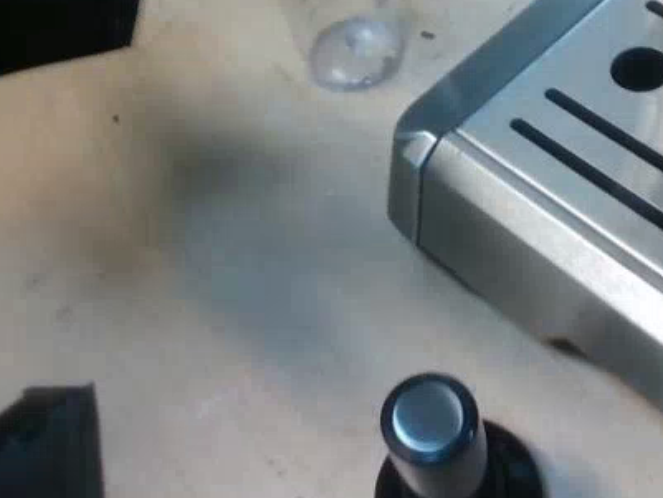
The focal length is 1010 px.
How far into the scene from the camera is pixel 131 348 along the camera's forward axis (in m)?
0.363

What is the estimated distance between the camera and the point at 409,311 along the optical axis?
345 mm

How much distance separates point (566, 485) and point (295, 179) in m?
0.154

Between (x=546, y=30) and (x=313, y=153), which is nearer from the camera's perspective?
(x=546, y=30)

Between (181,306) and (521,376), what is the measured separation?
125 mm

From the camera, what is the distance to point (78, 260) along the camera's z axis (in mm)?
389

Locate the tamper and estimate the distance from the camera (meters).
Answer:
[457, 485], 0.262 meters

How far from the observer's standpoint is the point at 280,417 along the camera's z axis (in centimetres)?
33.5

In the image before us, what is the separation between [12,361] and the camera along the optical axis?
372mm

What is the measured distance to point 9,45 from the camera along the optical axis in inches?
10.47

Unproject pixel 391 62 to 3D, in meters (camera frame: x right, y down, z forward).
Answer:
(0.024, -0.076, 0.406)

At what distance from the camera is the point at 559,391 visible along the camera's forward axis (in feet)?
1.041

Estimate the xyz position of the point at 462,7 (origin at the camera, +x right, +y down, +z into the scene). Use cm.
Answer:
(5.4, -10.1, 41.5)

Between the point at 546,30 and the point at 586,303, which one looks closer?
the point at 586,303

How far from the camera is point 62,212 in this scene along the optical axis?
404 mm

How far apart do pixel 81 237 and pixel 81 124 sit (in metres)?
0.058

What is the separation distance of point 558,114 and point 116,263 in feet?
0.577

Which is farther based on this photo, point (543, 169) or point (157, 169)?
point (157, 169)
